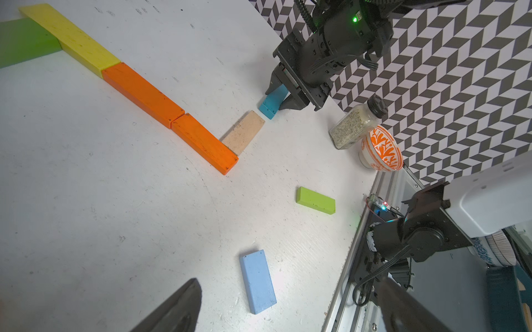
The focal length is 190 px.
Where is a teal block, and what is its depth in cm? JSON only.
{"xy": [270, 106], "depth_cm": 34.0}
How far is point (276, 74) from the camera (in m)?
0.287
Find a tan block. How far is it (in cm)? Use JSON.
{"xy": [244, 136], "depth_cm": 28.7}
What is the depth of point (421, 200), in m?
0.259
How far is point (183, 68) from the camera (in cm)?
29.2
